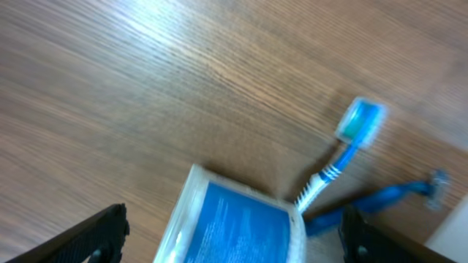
In the plane normal to the approach direction, the tool must move to align with the jar @ (x=234, y=223) by 0.0 inches to the right and 1.4 inches down.
The sideways correction needed to align the end effector with the razor @ (x=387, y=197) is 5.0 inches to the right.
The fingertips would draw even with the toothbrush @ (x=356, y=123) after a forward move of 3.8 inches.
Ignoring sideways offset, the razor @ (x=387, y=197) is ahead of the fingertips along the tool axis by 3.2 inches.
